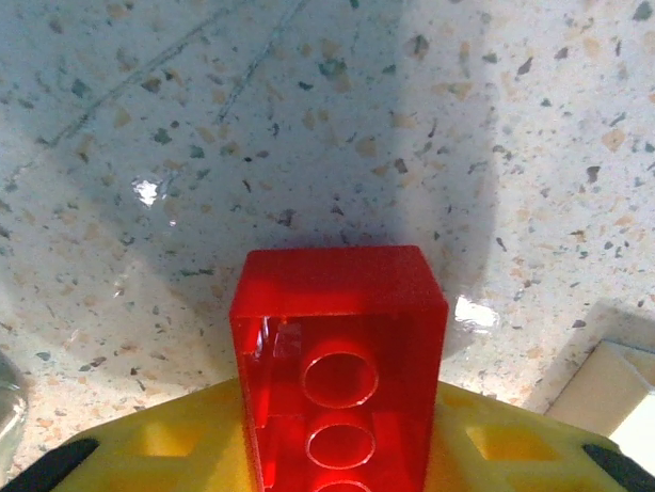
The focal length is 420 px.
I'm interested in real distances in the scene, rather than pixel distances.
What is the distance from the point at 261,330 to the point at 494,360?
0.191 feet

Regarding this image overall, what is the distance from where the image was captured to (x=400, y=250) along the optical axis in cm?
7.9

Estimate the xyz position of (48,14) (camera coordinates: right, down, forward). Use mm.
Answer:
(-42, -35, 62)

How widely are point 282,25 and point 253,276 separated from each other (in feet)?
0.13

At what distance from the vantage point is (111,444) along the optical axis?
2.46 inches

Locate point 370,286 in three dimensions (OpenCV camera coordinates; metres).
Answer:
(0.007, 0.007, 0.069)

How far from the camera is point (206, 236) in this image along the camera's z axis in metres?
0.08

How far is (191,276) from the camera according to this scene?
8.3cm

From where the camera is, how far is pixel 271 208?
0.08 meters

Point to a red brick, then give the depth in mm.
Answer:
(337, 344), 71 mm

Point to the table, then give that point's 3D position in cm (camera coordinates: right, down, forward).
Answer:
[310, 120], at (-0.3, -2.1, 7.1)

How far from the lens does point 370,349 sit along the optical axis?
72mm

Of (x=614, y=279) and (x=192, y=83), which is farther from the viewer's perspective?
(x=614, y=279)

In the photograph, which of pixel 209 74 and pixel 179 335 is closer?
pixel 209 74

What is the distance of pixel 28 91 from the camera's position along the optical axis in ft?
0.22

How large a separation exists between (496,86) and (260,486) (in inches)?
3.45

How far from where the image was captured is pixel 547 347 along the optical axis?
0.10 meters

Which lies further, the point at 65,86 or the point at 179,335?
the point at 179,335

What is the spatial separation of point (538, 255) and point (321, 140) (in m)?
0.05
